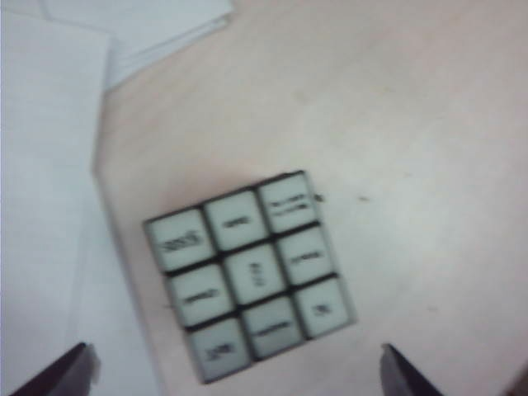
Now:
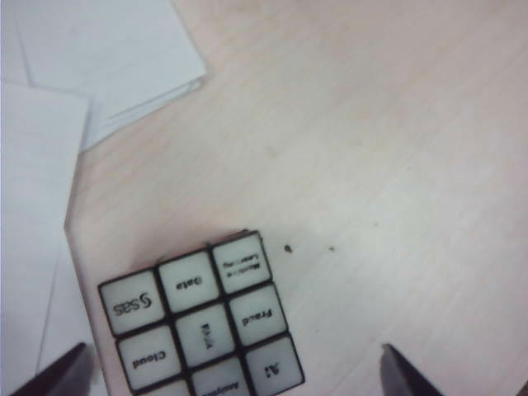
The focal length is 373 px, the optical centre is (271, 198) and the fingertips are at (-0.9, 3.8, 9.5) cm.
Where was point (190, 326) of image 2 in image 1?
[239, 265]
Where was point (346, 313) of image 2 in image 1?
[378, 262]
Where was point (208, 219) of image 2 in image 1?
[239, 167]
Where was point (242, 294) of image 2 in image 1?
[290, 235]
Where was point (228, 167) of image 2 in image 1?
[258, 113]
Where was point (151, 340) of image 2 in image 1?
[201, 278]
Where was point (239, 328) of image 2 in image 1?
[288, 268]
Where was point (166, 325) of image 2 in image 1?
[215, 263]
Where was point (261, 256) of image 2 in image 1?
[307, 197]
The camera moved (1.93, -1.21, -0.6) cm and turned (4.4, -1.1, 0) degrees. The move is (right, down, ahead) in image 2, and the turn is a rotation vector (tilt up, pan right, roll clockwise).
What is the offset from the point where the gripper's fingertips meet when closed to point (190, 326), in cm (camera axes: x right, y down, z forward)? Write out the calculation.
Same point in image 1: (239, 265)
Lens distortion: small
With the camera's turn undone = (239, 265) rotated by (-4.4, 1.1, 0) degrees = (246, 295)
Disparity in x = 246 - 190 = 56 px
Pixels from centre = 246 - 271 = -25 px
Depth = (focal length × move right - pixels from centre × move ahead) / disparity = (373 × 1.93 - (-25) × (-0.6)) / 56 = (719.89 - 15) / 56 = 704.89 / 56 = 12.6 cm
Right of the camera = (x - centre x) × depth / focal length = (190 - 271) × 12.6 / 373 = -2.7 cm
Down from the camera = (y - centre y) × depth / focal length = (326 - 198) × 12.6 / 373 = 4.3 cm
Offset = (right, down, depth) - fingertips = (-2.7, 4.3, 12.6) - (-0.9, 3.8, 9.5) = (-1.8, 0.5, 3.1) cm
Is that point where the fingertips would close? no
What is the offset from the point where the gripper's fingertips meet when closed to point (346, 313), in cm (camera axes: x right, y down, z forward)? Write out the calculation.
Same point in image 1: (378, 262)
Lens distortion: small
With the camera's turn undone = (378, 262) rotated by (-4.4, 1.1, 0) degrees = (388, 292)
Disparity in x = 388 - 346 = 42 px
Pixels from centre = 388 - 271 = 117 px
Depth = (focal length × move right - pixels from centre × move ahead) / disparity = (373 × 1.93 - 117 × (-0.6)) / 42 = (719.89 - (-70.2)) / 42 = 790.09 / 42 = 18.8 cm
Right of the camera = (x - centre x) × depth / focal length = (346 - 271) × 18.8 / 373 = 3.8 cm
Down from the camera = (y - centre y) × depth / focal length = (313 - 198) × 18.8 / 373 = 5.8 cm
Offset = (right, down, depth) - fingertips = (3.8, 5.8, 18.8) - (-0.9, 3.8, 9.5) = (4.7, 2.0, 9.3) cm
Is that point where the fingertips would close? no
